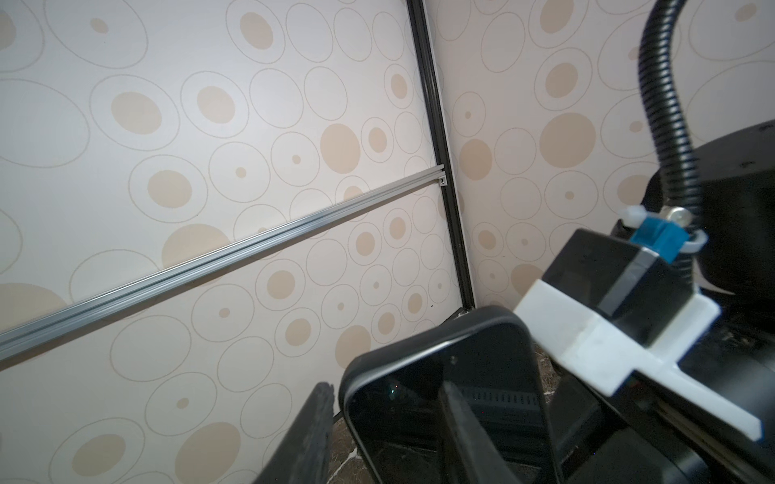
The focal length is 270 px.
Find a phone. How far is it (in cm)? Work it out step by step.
Location: (477, 353)
Endpoints: (352, 433), (542, 390)
Size in pixels = sqrt((542 - 352)^2 + (433 - 390)^2) = 195 px
Real size: about 7.3 cm
Depth = focal length * real size / size in pixels = 270 * 7.3 / 195 = 10.1 cm
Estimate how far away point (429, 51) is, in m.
0.74
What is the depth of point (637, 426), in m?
0.12
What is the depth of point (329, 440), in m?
0.08
